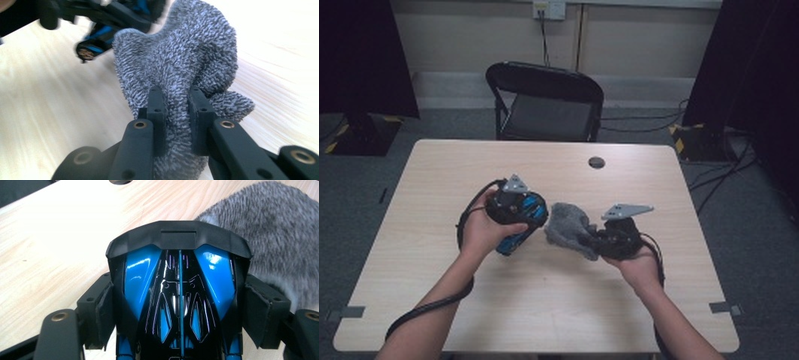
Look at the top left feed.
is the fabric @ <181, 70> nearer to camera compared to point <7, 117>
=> Yes.
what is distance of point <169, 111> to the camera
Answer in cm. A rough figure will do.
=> 9 centimeters.
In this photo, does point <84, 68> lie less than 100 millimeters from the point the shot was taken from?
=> No.
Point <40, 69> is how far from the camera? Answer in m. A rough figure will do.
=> 0.30 meters.
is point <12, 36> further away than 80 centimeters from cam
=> No.
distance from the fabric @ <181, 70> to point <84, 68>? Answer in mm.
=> 235 millimeters.
